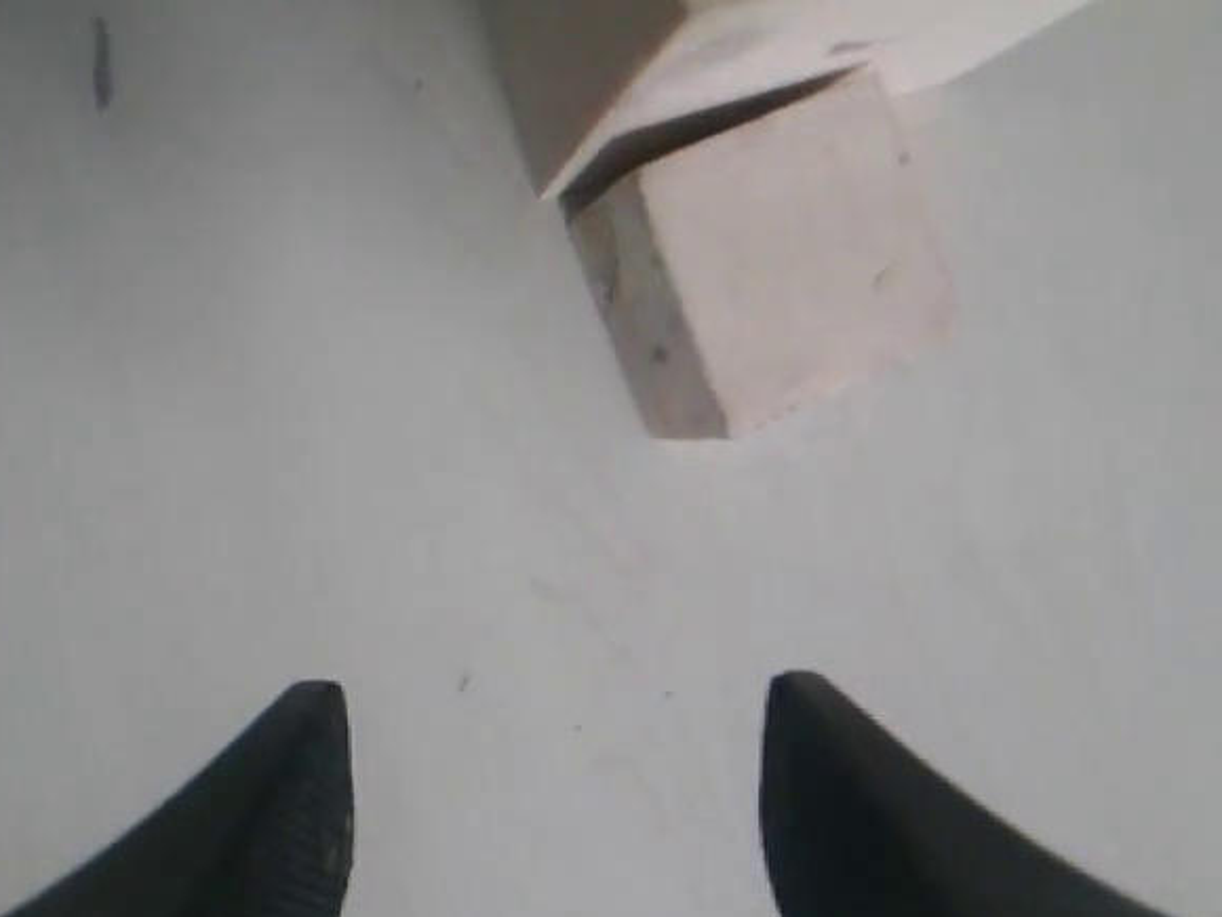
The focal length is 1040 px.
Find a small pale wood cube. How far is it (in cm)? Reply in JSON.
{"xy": [765, 264], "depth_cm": 14.4}
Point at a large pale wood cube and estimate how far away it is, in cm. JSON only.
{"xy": [597, 72], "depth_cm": 13.1}
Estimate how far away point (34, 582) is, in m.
0.167
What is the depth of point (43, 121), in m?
0.165
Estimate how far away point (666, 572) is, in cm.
18.5
